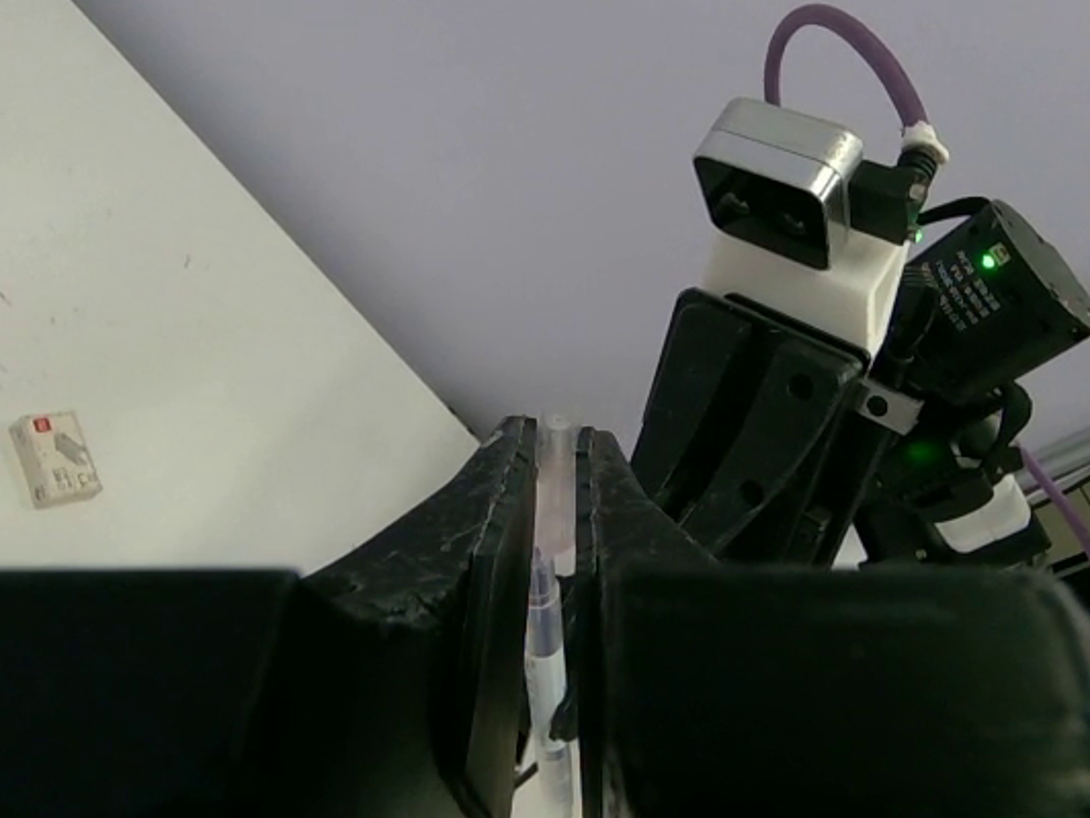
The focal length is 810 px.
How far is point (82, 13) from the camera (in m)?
0.693
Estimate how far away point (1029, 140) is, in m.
0.639
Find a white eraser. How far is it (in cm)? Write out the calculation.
Position in the image: (48, 441)
Endpoints: (40, 415), (70, 500)
Size in the image = sqrt((70 - 40)**2 + (500 - 415)**2) = 90 px
Real size ~ 5.4 cm
Distance = focal length * real size / size in the image = 810 * 5.4 / 90 = 48.6 cm
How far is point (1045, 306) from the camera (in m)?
0.267
